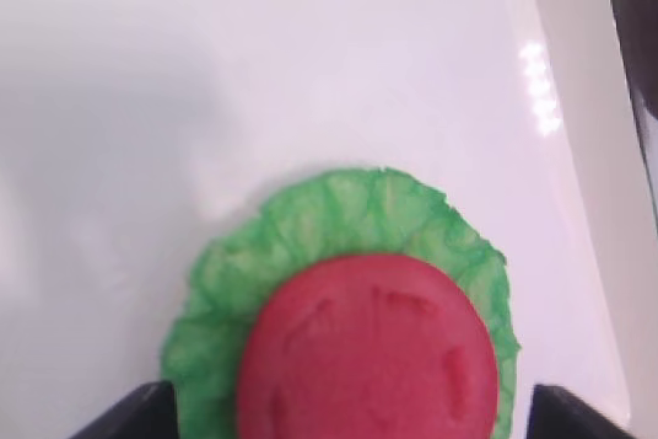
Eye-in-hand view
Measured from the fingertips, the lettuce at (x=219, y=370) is 2 inches away.
